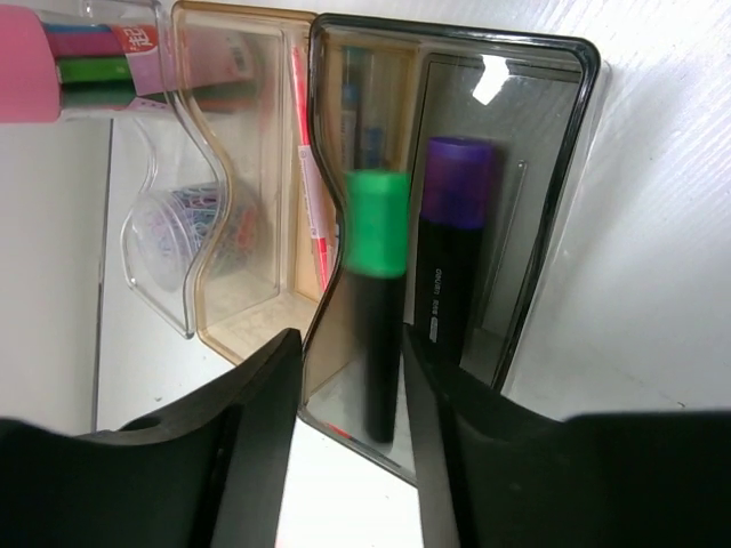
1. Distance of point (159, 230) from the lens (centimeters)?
25.1cm.
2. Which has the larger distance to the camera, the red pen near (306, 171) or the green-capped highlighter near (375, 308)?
The red pen.
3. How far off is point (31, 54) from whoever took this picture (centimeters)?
16.3cm.
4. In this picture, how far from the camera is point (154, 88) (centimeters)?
19.9cm.
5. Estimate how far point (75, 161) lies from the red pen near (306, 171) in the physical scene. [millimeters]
266mm.
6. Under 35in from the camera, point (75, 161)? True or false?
True.
